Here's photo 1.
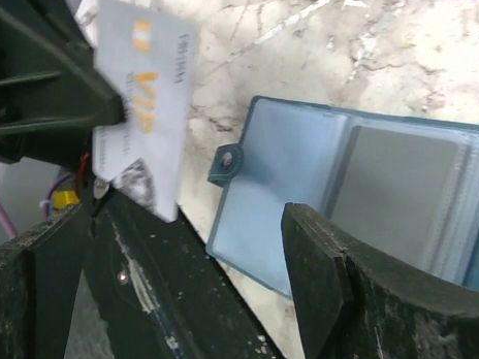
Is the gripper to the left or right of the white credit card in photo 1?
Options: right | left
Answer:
right
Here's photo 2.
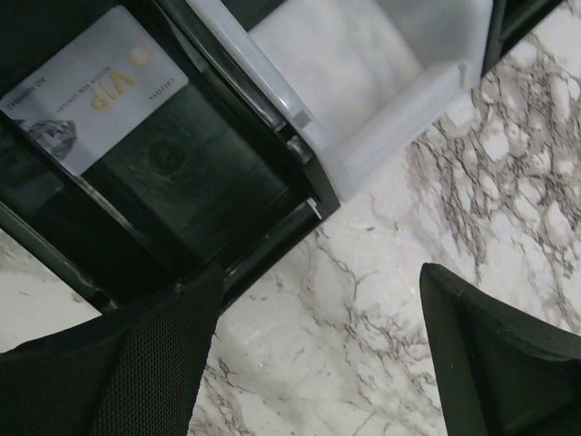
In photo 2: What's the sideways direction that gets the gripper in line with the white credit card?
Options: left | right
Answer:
left
